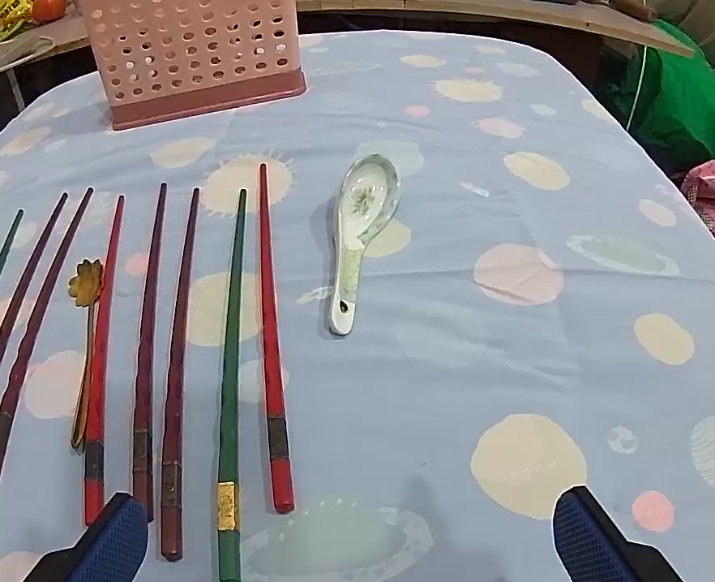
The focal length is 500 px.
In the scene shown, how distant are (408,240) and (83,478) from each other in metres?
0.20

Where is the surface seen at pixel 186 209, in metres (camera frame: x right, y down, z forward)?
(-0.107, -0.054, 0.305)

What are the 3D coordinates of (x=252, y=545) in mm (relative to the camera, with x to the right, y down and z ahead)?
(-38, 89, 160)

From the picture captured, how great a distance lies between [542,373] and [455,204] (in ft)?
0.41

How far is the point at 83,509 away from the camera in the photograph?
0.17 m

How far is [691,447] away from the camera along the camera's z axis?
17.8 centimetres

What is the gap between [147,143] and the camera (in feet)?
1.25

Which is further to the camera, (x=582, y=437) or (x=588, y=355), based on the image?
(x=588, y=355)

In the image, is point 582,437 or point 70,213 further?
point 70,213

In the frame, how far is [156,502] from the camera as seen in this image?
17.1 cm

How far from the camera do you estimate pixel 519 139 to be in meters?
0.36

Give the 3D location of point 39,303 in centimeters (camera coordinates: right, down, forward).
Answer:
(-18.5, 0.2, 25.2)

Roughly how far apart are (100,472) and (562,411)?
0.19m

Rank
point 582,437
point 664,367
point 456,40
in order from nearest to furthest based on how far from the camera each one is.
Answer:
point 582,437, point 664,367, point 456,40

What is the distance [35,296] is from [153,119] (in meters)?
0.22

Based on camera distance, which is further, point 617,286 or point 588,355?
point 617,286

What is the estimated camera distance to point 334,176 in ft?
1.05

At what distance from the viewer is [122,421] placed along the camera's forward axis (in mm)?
197

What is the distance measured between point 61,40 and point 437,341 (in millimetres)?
762

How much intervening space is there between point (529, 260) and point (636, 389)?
90 millimetres

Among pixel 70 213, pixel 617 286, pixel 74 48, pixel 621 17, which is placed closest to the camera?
pixel 617 286

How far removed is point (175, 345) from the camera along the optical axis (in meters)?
0.22

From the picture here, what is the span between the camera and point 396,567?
0.15 metres
